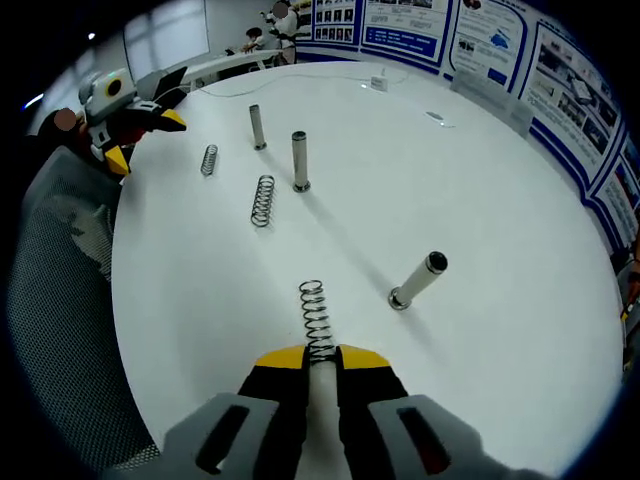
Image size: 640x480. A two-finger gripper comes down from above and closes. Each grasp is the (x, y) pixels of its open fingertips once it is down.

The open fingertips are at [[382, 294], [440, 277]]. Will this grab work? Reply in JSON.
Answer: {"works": true}

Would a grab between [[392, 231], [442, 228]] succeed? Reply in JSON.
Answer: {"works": false, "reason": "misses"}

